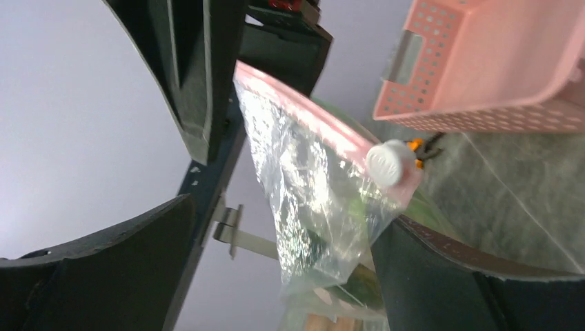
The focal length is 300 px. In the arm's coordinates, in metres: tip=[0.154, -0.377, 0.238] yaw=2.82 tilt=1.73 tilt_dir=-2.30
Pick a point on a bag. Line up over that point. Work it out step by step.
Bag: pixel (310, 200)
Where the gripper would land: (279, 202)
Gap right in the image ≈ 0.015 m
Gap up in the image ≈ -0.015 m
Image right, in the arm's axes = (cos(yaw), sin(yaw)) = (cos(2.82), sin(2.82)) = (-0.949, 0.316)
Image up, in the arm's axes = (-sin(yaw), cos(yaw)) = (-0.316, -0.949)
Move = gap right * image right + gap up * image up = 0.015 * (-0.949, 0.316) + (-0.015) * (-0.316, -0.949) = (-0.009, 0.019) m
Target = tip + move = (0.154, -0.377) + (-0.009, 0.019) = (0.145, -0.358) m
Distance to move = sqrt((-0.009)^2 + 0.019^2) = 0.021 m
Lined up to begin with (within 0.02 m)? 0.021 >= 0.02, so no
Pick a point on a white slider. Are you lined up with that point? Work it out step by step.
White slider: pixel (388, 163)
Where the gripper would land: (279, 202)
Gap right in the image ≈ 0.051 m
Gap up in the image ≈ -0.035 m (as if seen from straight overhead; perspective puts the point's pixel above the landing spot)
Image right, in the arm's axes = (cos(yaw), sin(yaw)) = (cos(2.82), sin(2.82)) = (-0.949, 0.316)
Image up, in the arm's axes = (-sin(yaw), cos(yaw)) = (-0.316, -0.949)
Move = gap right * image right + gap up * image up = 0.051 * (-0.949, 0.316) + (-0.035) * (-0.316, -0.949) = (-0.037, 0.049) m
Target = tip + move = (0.154, -0.377) + (-0.037, 0.049) = (0.117, -0.328) m
Distance to move = sqrt((-0.037)^2 + 0.049^2) = 0.061 m
Lined up (within 0.02 m)? 0.061 >= 0.02, so no
